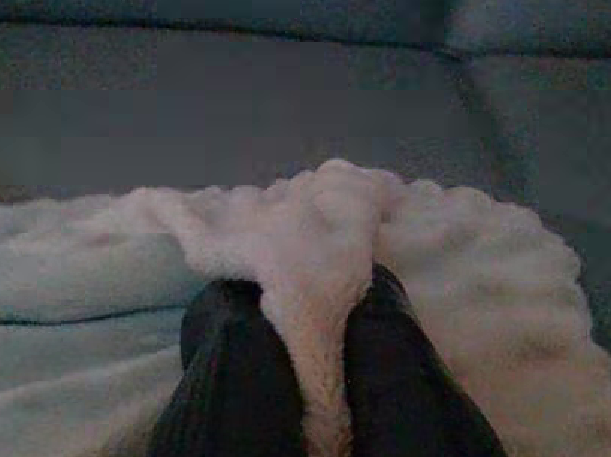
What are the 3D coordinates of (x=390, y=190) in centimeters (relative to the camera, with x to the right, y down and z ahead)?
(1.9, -0.8, 13.8)

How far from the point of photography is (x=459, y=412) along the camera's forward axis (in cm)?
6.2

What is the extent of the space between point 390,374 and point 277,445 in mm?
15

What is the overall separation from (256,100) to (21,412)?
42.3 centimetres

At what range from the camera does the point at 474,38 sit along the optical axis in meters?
0.602

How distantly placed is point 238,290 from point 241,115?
0.406 metres

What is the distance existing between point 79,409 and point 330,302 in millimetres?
44

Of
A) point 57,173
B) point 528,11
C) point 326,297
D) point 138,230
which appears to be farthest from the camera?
point 528,11

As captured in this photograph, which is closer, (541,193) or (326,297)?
(326,297)

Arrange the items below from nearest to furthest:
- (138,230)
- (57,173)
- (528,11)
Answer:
(138,230) < (57,173) < (528,11)

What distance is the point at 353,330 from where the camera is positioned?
70 mm

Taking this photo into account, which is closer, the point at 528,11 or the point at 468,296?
the point at 468,296

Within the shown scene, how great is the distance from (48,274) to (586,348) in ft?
0.320

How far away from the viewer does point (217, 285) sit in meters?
0.082

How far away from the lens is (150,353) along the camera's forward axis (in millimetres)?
99

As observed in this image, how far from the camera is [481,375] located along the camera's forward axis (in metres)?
0.099

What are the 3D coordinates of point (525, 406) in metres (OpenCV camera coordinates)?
(0.034, 0.028, 0.096)

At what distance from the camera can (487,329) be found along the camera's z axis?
0.108m

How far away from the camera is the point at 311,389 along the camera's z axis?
65mm

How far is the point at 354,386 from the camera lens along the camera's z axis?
6.5 centimetres

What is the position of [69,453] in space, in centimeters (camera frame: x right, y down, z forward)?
(-3.3, 3.1, 8.0)

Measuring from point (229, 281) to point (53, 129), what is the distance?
41.4 centimetres
